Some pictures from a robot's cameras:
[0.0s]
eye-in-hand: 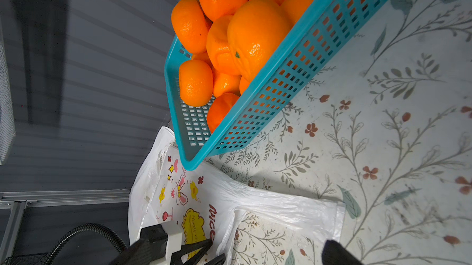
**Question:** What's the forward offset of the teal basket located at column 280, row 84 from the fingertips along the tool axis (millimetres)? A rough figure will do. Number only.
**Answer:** 153

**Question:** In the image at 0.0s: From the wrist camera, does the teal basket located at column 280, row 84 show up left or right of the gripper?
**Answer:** right

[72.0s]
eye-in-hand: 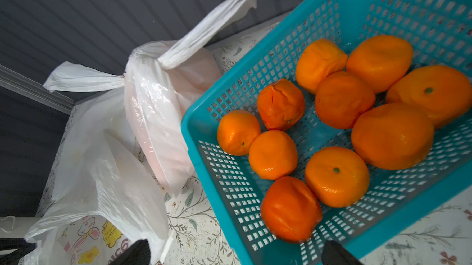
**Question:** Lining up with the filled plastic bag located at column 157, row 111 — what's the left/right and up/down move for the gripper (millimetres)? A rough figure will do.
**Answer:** left: 122 / up: 17

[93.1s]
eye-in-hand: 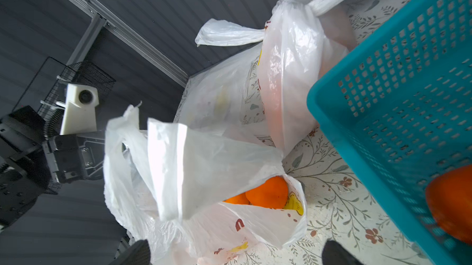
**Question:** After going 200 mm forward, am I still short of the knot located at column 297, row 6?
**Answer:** yes

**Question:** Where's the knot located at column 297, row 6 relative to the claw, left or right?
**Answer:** right

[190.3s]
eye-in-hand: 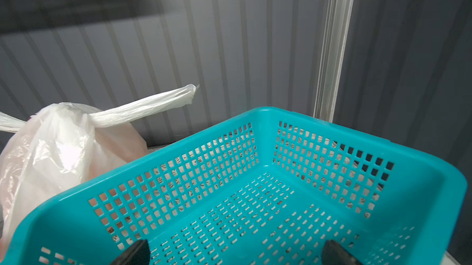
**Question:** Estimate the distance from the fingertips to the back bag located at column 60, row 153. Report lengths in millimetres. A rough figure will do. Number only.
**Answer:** 244

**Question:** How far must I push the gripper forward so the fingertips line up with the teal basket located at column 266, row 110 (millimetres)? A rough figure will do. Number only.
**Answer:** 239

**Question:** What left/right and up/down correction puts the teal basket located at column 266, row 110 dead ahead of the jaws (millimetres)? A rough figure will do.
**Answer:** right: 46 / up: 8

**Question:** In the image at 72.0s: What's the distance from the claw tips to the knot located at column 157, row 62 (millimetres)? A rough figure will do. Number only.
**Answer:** 262

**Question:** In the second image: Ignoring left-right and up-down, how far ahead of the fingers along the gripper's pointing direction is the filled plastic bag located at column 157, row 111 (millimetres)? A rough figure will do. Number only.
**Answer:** 197

